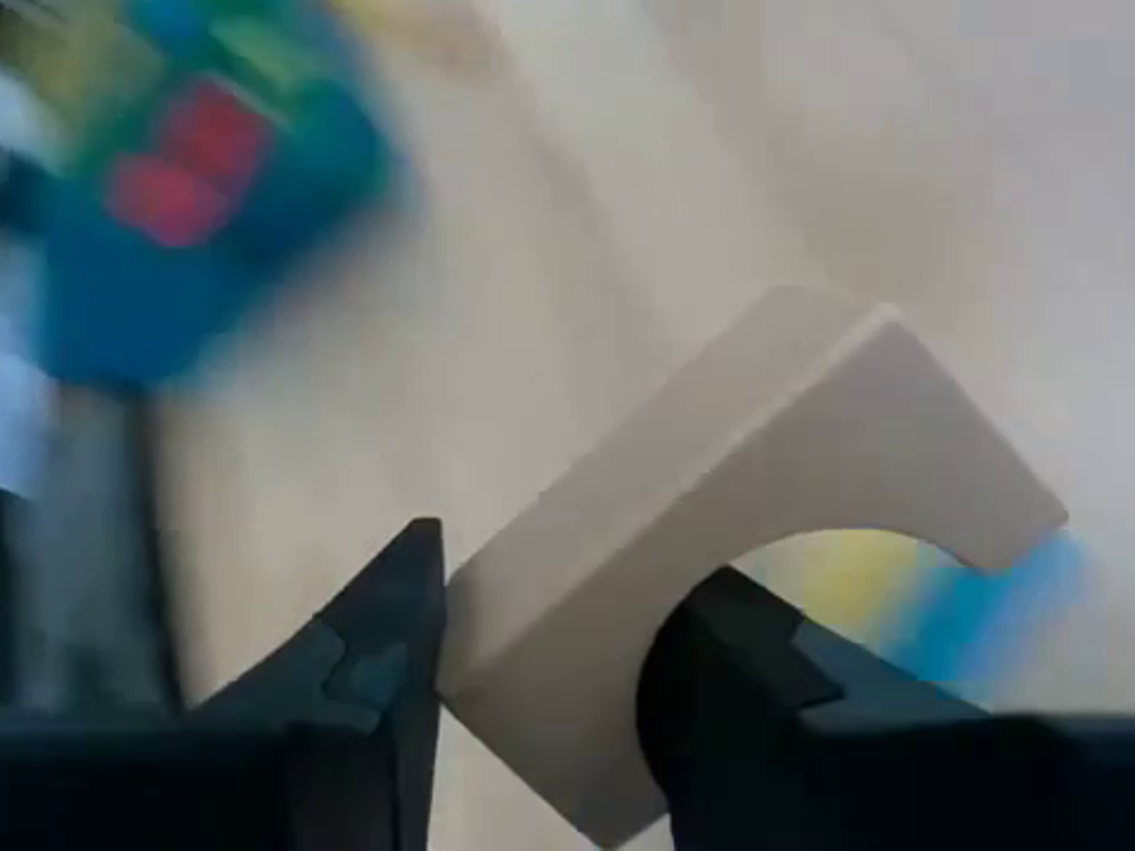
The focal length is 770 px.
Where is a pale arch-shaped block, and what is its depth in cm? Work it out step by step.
Location: (746, 533)
Endpoints: (501, 758), (951, 379)
Apparent size = sqrt((951 - 501)**2 + (758 - 379)**2) = 588 px
Actual size ~ 5.9 cm
Distance from the camera = focal length * actual size / apparent size = 770 * 5.9 / 588 = 7.7 cm
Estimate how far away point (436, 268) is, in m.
0.289
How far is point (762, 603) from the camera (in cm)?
7.4
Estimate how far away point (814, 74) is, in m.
0.219
